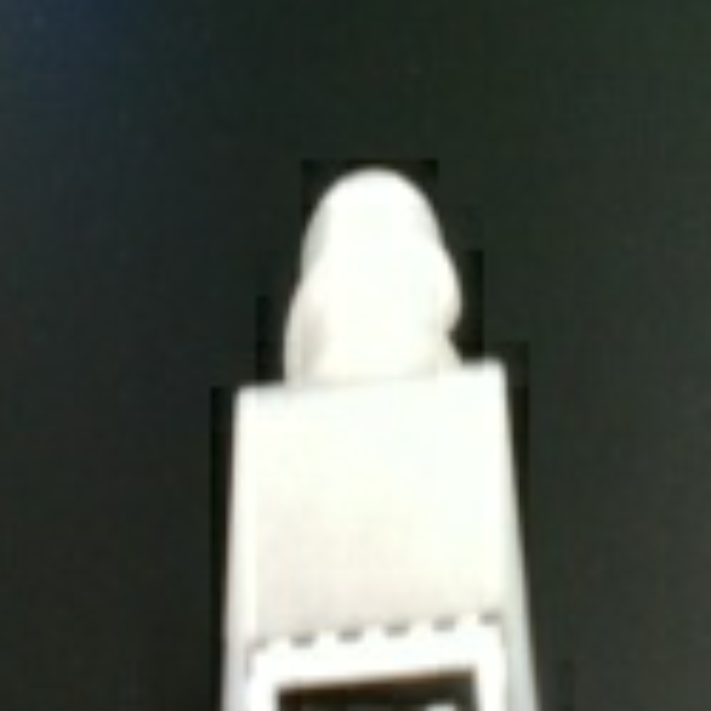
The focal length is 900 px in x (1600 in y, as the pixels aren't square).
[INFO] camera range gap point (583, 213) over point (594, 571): 1.1 inches
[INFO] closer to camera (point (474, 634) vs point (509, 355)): point (474, 634)
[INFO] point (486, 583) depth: 3.8 inches
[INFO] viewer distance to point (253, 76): 6.9 inches
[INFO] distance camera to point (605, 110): 6.5 inches
